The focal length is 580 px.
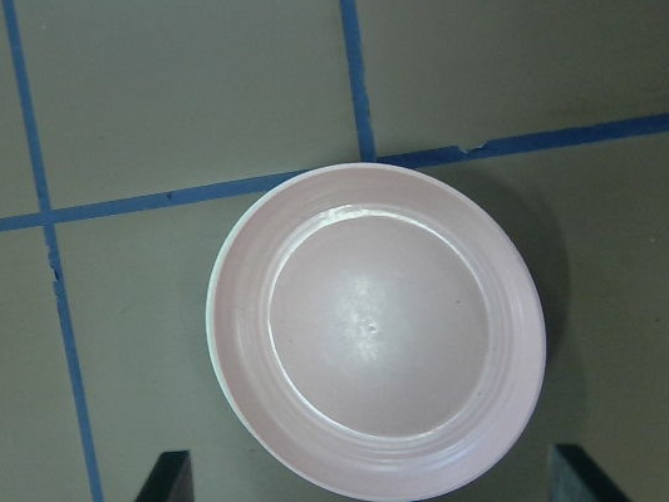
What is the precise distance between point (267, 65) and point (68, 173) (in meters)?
0.169

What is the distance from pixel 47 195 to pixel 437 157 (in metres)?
0.284

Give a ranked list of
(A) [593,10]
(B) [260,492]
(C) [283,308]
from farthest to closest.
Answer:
(B) [260,492]
(C) [283,308]
(A) [593,10]

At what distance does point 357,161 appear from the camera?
36.9cm

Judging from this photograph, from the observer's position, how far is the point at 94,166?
414mm

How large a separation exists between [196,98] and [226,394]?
19.7 centimetres

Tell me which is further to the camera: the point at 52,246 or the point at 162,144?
the point at 52,246

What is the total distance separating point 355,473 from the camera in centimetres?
37.3

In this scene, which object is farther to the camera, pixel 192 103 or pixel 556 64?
pixel 192 103

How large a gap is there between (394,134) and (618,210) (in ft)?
0.447

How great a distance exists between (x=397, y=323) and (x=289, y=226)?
9.2cm

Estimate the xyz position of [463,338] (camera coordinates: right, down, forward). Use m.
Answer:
(0.079, 0.054, 0.359)

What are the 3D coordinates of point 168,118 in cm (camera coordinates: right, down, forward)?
(-11.3, -9.1, 39.6)

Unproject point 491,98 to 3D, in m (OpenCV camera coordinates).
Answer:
(0.092, -0.090, 0.346)

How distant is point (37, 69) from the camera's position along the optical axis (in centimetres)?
41.6

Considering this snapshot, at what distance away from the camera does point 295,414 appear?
38.6 cm

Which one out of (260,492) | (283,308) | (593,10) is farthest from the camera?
(260,492)

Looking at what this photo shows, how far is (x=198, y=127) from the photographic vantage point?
39.2cm

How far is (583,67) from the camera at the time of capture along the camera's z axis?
0.332 metres

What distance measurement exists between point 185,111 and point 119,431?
0.794ft

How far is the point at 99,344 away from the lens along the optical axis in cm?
43.0

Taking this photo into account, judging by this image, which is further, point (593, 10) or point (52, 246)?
point (52, 246)

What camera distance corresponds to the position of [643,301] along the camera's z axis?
33.9 cm
